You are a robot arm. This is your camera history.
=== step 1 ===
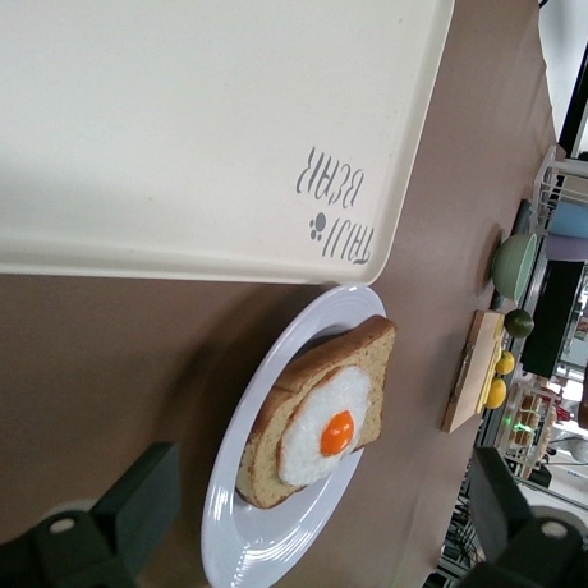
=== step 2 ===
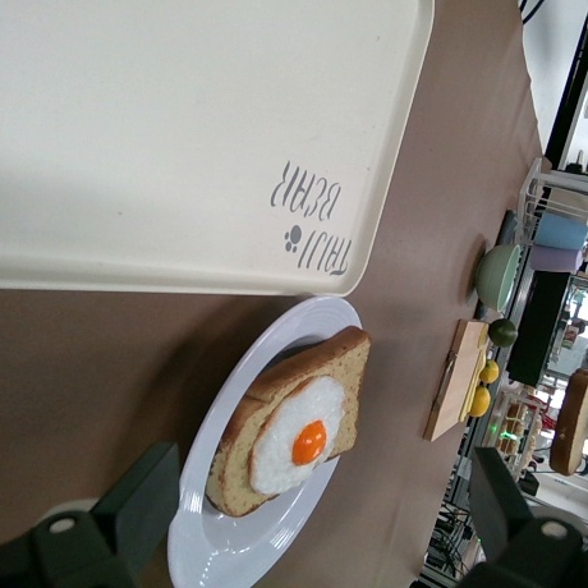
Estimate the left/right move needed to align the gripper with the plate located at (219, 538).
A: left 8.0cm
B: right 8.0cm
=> A
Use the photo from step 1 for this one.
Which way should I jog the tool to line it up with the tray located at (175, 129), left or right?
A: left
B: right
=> A
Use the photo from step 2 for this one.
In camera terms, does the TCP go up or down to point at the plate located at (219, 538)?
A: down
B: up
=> A
